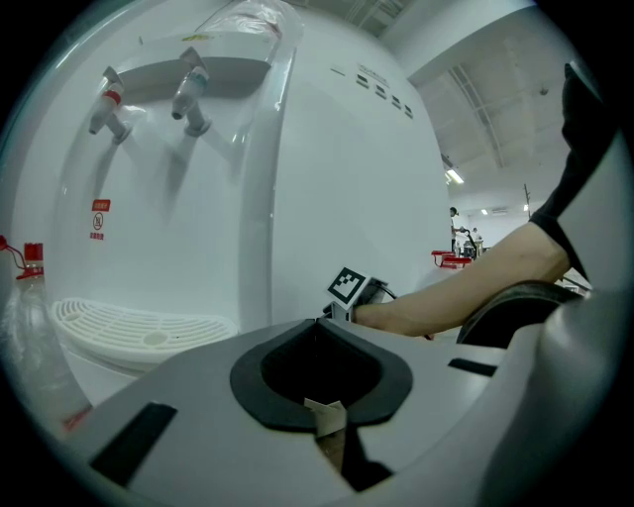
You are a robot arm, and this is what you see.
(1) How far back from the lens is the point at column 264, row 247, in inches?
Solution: 14.2 inches
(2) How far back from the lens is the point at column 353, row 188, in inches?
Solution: 18.2 inches
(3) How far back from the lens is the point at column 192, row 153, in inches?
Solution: 10.8 inches
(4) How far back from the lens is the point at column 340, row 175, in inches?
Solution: 17.5 inches
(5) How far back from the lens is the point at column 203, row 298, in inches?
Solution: 11.9 inches
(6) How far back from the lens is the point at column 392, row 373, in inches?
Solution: 1.8 inches
